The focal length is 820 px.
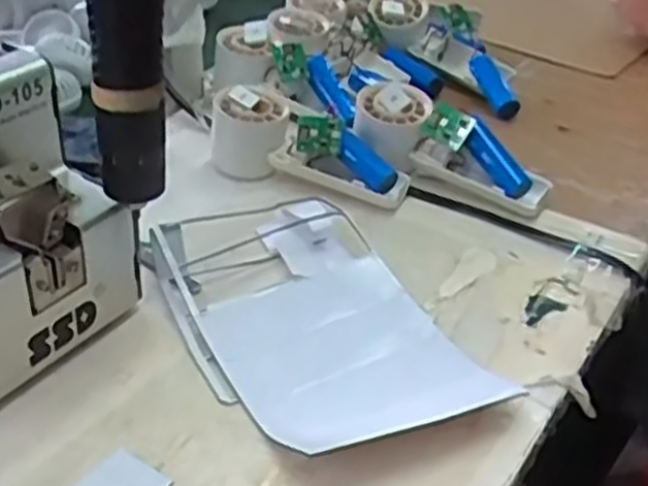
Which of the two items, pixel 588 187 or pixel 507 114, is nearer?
pixel 588 187

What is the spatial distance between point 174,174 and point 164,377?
0.727 ft

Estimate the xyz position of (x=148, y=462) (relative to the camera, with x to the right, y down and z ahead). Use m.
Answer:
(-0.087, 0.109, 0.402)

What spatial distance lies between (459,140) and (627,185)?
14.1 cm

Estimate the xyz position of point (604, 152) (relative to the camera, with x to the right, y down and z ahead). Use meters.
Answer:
(0.231, -0.075, 0.689)

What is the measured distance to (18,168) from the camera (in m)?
0.424

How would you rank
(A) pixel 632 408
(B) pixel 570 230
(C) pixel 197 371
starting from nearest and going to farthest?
(C) pixel 197 371, (B) pixel 570 230, (A) pixel 632 408

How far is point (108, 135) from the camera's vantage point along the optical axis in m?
0.408

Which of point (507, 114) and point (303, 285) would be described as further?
point (507, 114)

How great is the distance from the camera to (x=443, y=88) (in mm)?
773

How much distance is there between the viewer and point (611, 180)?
2.119 feet

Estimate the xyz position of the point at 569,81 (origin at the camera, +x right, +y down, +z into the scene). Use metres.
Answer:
(0.237, -0.157, 0.809)

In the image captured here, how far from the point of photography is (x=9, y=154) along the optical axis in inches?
17.35

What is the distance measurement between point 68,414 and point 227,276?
0.469 ft

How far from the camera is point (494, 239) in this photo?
0.573 m

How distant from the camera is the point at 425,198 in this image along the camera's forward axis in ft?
2.024

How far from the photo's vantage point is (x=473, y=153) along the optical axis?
2.020 feet

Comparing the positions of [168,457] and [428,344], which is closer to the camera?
[168,457]

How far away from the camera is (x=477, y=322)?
19.74 inches

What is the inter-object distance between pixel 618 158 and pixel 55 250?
467 mm

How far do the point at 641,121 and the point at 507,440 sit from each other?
42.0cm

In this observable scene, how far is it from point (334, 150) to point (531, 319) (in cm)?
19.2

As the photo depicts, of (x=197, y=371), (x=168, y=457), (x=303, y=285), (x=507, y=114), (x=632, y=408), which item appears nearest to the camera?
(x=168, y=457)
